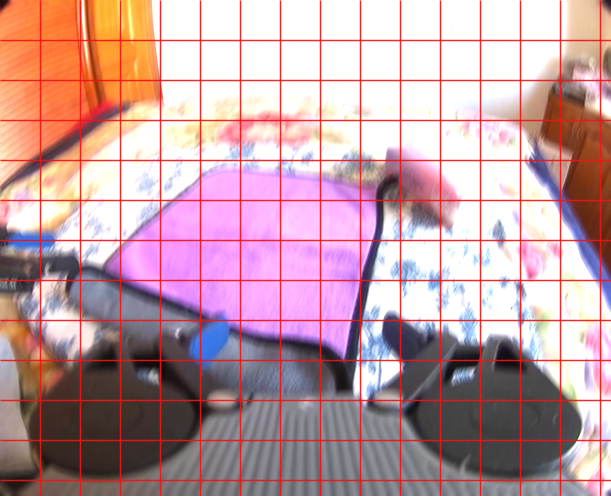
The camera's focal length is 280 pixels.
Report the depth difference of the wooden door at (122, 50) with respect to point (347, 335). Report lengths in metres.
0.921 meters.
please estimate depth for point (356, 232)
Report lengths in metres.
0.321 meters.
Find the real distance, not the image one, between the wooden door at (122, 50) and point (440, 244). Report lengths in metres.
1.991 meters.
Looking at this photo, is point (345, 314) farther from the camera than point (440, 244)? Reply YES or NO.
NO.
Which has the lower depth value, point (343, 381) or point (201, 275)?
Point (343, 381).
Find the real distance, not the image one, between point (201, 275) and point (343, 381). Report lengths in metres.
0.177 meters.
